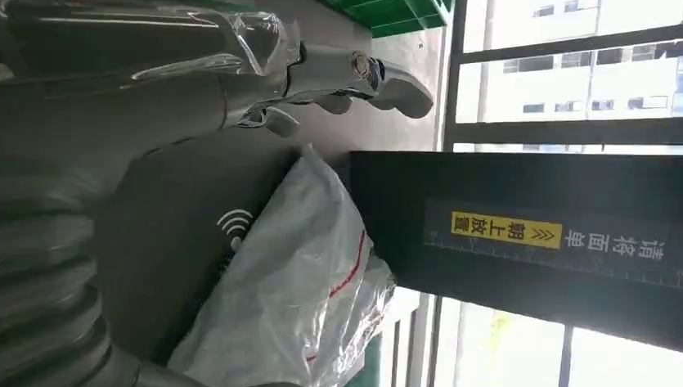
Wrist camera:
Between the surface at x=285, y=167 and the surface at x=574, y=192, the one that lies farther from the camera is the surface at x=285, y=167.
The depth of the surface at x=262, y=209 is 11.0 inches.
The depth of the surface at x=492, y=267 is 11.1 inches.
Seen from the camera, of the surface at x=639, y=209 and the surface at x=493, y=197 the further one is the surface at x=493, y=197.
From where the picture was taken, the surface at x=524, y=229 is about 10.4 inches away.
